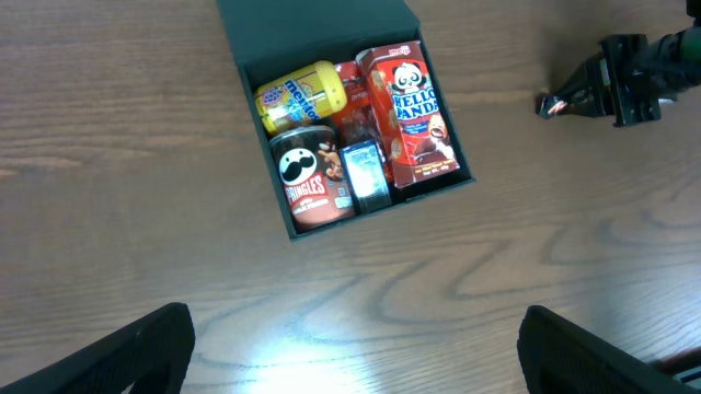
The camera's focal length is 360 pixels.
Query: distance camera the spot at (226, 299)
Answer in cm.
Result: The depth is 38.7 centimetres.
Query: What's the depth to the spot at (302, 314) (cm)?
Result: The spot at (302, 314) sits about 39.9 centimetres away.
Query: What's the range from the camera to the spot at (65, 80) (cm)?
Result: The camera is 39.1 centimetres from the spot at (65, 80).
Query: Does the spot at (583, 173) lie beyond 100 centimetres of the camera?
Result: No
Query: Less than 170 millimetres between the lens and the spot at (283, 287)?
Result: No
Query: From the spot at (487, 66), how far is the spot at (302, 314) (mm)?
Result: About 402 millimetres.
